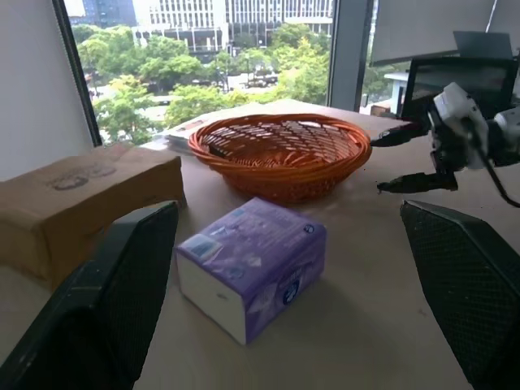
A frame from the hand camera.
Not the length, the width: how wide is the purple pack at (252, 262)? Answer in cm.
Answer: about 12.4 cm
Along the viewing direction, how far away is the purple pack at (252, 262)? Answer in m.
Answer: about 0.255 m
